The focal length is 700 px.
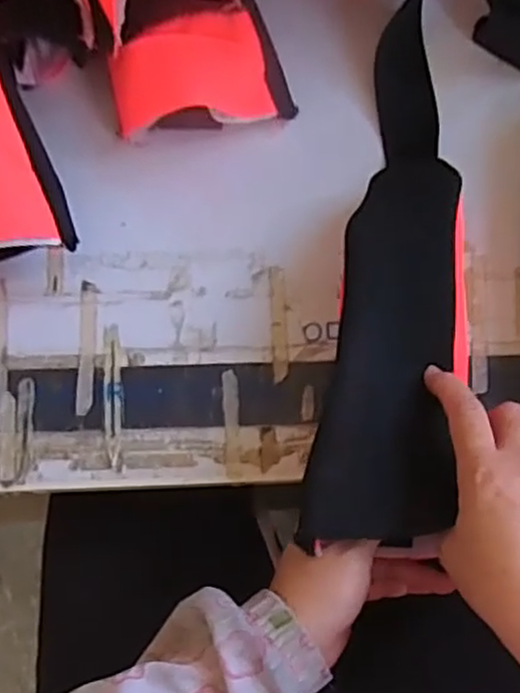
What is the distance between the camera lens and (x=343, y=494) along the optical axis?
0.37m

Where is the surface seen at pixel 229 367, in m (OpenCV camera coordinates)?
(-0.016, 0.018, 0.446)

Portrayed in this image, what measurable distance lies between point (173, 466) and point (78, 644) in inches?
6.56

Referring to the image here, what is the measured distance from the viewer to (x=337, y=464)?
14.80 inches

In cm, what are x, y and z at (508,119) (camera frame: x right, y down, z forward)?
(16.0, -13.8, 46.3)

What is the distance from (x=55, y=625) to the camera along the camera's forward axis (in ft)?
1.61

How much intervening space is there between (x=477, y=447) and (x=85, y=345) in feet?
0.82

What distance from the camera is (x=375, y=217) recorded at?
41.9 cm

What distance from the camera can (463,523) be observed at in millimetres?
332

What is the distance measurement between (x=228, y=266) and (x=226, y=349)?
54 mm

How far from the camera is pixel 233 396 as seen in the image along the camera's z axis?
1.442 ft

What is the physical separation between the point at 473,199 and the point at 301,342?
14.0 centimetres

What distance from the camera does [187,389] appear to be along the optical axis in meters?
0.45

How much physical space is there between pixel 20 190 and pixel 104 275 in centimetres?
6.2

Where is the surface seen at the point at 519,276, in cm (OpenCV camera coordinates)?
(16.4, -4.2, 43.7)

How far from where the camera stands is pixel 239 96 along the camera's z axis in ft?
1.56

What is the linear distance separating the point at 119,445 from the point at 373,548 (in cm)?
16.9

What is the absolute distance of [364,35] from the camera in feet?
1.63
